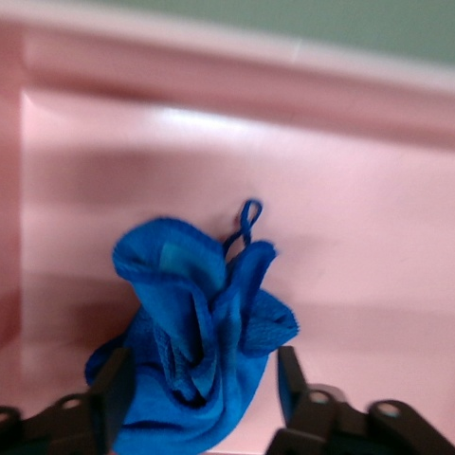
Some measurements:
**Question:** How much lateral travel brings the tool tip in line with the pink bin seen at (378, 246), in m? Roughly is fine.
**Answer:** right by 0.10 m

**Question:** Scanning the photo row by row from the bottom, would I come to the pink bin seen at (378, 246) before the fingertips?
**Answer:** no

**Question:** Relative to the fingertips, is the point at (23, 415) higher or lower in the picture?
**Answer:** lower

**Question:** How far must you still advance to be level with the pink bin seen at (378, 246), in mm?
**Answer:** 56 mm

